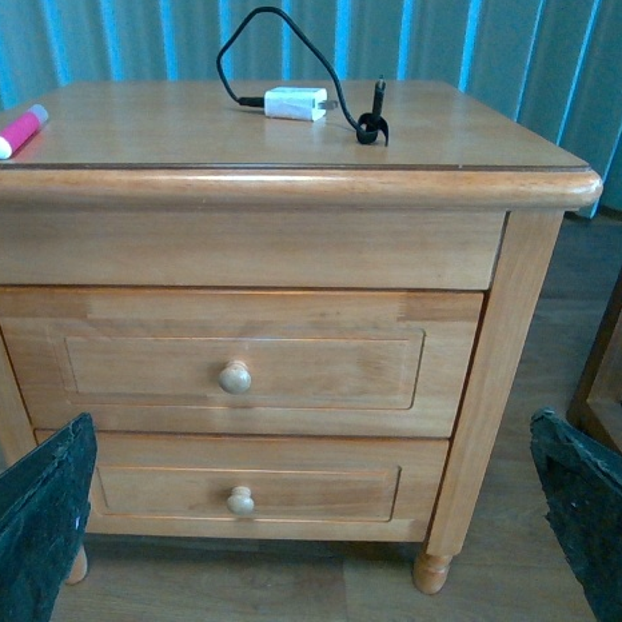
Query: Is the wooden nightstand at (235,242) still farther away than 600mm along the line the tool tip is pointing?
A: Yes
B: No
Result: B
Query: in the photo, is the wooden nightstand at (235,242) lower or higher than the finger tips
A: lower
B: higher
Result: B
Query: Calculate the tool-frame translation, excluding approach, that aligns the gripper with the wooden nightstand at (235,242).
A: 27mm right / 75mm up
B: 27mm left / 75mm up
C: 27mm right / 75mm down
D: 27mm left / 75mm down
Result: D
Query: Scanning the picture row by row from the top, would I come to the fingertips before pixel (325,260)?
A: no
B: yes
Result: A
